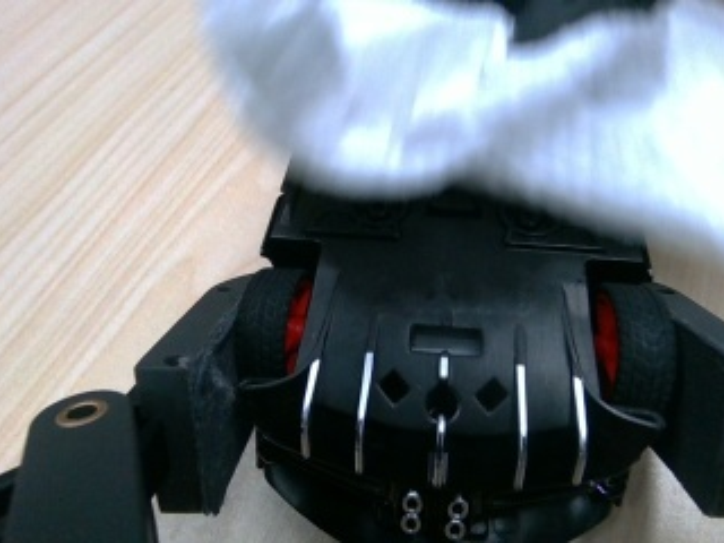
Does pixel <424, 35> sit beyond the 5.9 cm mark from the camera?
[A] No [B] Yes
[B] Yes
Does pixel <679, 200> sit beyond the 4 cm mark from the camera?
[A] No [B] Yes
[B] Yes
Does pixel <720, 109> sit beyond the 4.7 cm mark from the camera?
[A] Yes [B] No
[A] Yes
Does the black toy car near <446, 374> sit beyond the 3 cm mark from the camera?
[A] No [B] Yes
[B] Yes
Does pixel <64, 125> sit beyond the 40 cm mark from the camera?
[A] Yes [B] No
[B] No
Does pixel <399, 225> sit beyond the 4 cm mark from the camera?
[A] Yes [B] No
[A] Yes
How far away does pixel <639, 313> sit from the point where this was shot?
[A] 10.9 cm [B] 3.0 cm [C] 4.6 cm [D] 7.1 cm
[D] 7.1 cm
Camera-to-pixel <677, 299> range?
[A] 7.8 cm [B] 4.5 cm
[A] 7.8 cm
